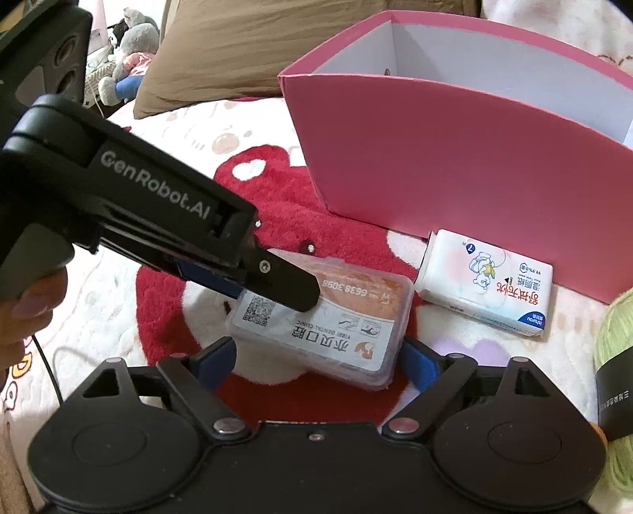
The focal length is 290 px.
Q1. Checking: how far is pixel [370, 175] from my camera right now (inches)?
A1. 6.2 inches.

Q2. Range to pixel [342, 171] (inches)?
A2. 6.5 inches.

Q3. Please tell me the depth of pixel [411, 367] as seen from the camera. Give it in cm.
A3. 11.0 centimeters.

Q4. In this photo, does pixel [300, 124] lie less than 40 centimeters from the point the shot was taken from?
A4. Yes.

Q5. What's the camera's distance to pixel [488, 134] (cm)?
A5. 9.8 centimeters.

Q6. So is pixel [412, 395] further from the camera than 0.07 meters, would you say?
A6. Yes.

